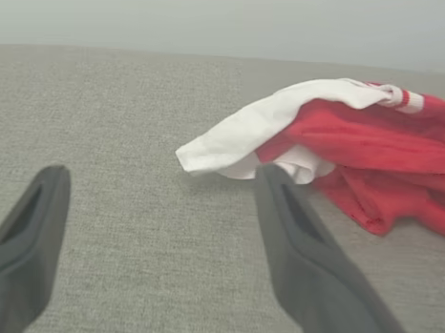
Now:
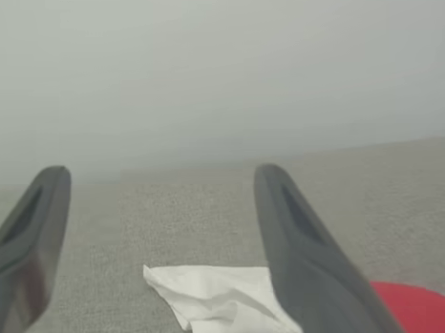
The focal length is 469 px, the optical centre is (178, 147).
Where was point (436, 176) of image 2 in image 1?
out of view
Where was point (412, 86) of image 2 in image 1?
out of view
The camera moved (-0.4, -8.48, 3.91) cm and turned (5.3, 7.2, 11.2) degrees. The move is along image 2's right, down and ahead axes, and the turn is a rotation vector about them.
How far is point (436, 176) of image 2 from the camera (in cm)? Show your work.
Same point in image 1: out of view, so can't triangulate
Depth by eye ≈ 42.0 cm
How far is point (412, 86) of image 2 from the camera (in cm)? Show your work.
Same point in image 1: out of view, so can't triangulate
Depth by eye ≈ 63.3 cm
